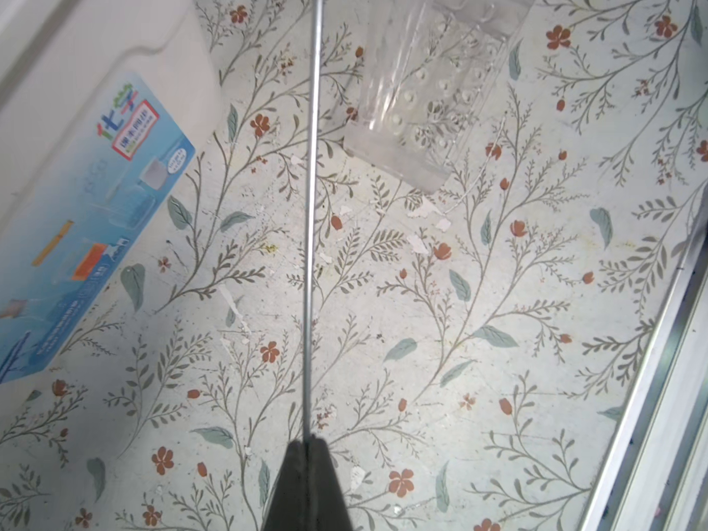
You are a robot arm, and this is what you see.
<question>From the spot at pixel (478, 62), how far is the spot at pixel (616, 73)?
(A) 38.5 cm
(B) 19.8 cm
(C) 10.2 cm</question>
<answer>C</answer>
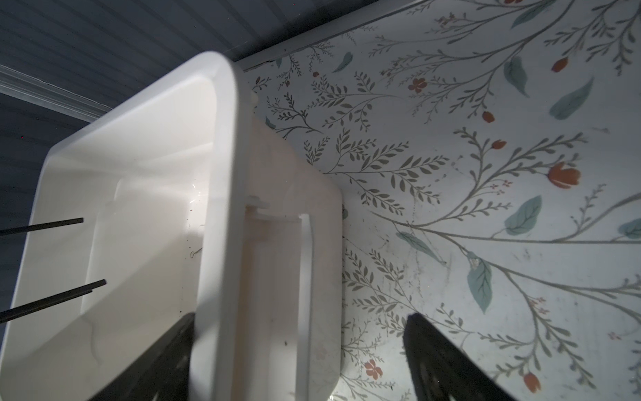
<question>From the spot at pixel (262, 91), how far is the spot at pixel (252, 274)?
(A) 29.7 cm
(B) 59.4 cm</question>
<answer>A</answer>
